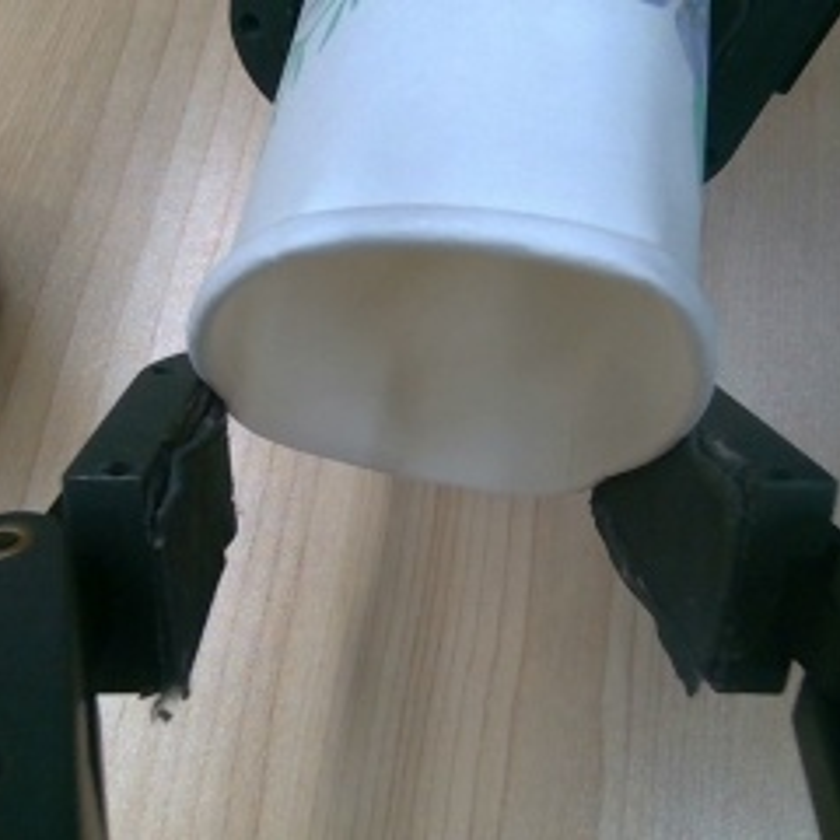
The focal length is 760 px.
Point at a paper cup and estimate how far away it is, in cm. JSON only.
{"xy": [453, 330], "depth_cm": 7.6}
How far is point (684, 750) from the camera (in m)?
0.152
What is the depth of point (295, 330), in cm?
8.0
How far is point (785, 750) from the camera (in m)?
0.152
